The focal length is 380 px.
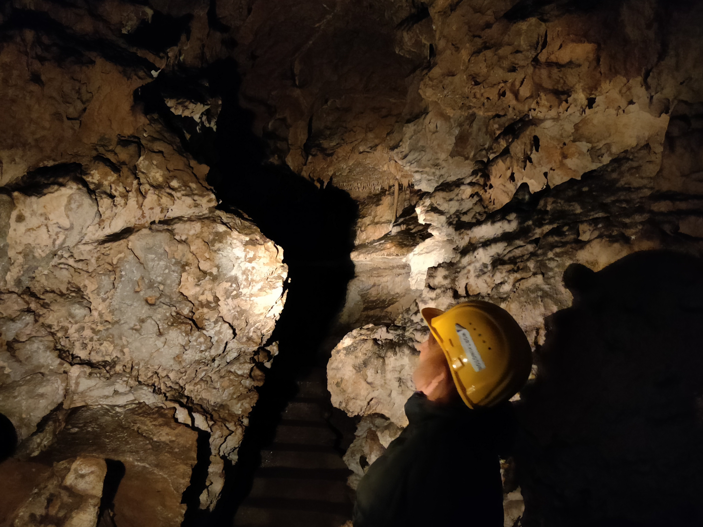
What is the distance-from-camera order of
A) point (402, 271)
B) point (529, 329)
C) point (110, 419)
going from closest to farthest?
point (529, 329), point (110, 419), point (402, 271)

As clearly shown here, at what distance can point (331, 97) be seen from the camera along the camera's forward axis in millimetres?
4070

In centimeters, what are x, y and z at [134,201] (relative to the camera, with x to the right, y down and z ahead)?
(-136, -39, 240)

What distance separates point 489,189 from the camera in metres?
2.74

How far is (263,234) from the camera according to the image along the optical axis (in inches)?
104

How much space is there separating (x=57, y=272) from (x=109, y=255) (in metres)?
0.29

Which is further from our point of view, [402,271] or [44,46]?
[402,271]

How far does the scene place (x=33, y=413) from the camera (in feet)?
7.18

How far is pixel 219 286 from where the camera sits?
8.30 feet

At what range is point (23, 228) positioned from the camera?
2.14 m

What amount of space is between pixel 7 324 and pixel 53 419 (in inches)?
24.0

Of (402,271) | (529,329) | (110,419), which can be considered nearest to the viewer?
(529,329)

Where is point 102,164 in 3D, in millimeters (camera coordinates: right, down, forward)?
(-1526, -611, 2348)

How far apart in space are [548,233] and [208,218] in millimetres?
2089

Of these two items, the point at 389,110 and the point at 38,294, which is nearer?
the point at 38,294

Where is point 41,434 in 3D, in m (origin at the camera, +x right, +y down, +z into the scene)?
(-1.76, 0.98, 2.18)

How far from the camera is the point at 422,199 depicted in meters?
3.19

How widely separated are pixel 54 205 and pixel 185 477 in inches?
68.5

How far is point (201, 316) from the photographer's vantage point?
2.53 metres

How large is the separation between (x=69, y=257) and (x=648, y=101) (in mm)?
3388

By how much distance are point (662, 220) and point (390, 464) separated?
161cm

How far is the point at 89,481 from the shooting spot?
2.03 meters
